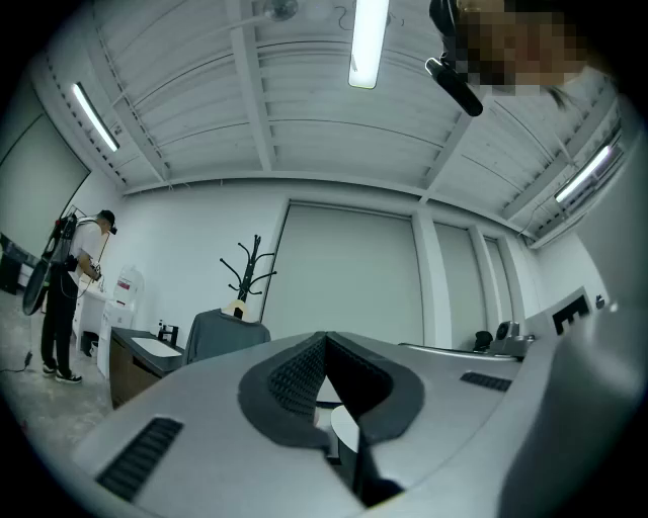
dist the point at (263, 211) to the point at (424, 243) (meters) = 1.8
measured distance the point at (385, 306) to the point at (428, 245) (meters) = 0.8
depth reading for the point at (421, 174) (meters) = 1.6
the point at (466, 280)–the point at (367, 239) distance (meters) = 1.4
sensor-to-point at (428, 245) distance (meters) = 1.5
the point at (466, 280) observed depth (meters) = 1.5
